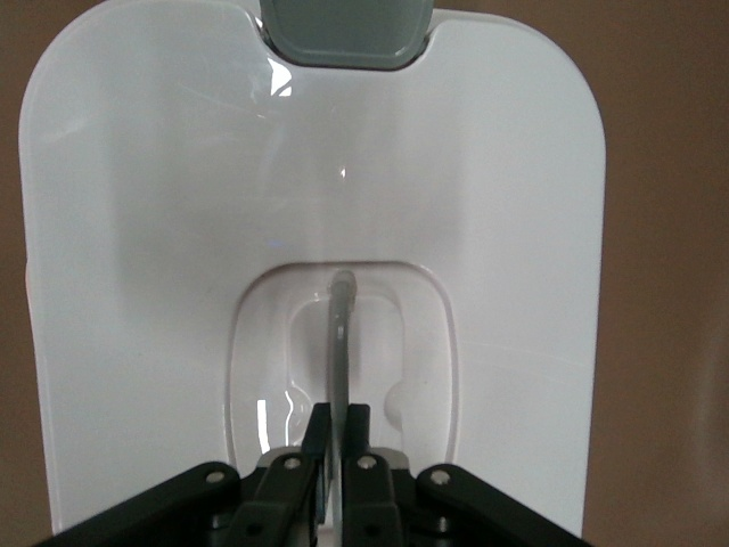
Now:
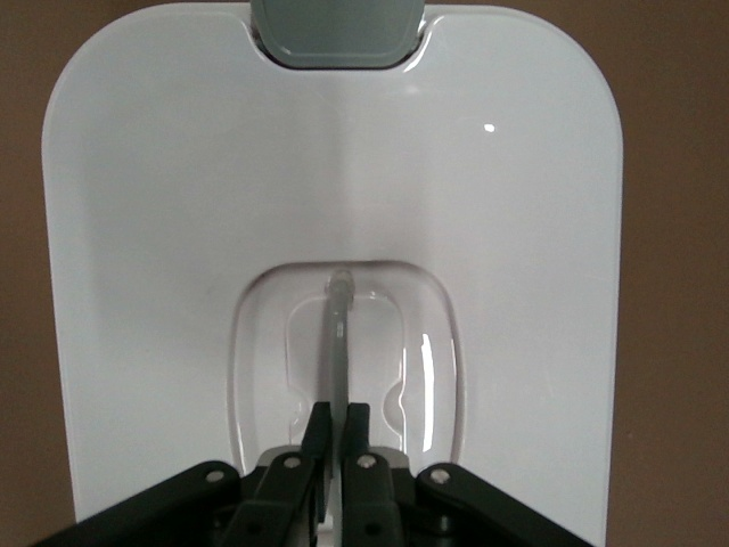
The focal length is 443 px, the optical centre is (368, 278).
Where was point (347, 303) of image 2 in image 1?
moved
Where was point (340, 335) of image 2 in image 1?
moved
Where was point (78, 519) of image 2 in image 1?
[50, 503]
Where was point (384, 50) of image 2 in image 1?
moved
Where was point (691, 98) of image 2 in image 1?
hidden
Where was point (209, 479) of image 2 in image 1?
on the gripper
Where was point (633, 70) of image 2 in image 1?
hidden
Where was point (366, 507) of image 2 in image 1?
on the gripper
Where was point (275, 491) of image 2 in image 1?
on the gripper
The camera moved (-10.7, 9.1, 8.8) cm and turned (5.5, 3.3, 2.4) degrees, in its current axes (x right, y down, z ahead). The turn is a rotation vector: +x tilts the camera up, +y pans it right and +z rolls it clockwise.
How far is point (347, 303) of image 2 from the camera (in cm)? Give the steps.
Match in image 1: it moved, so can't triangulate
Depth ≈ 17.4 cm
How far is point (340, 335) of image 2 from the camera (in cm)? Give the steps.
Match in image 1: it moved, so can't triangulate
Depth ≈ 17.2 cm
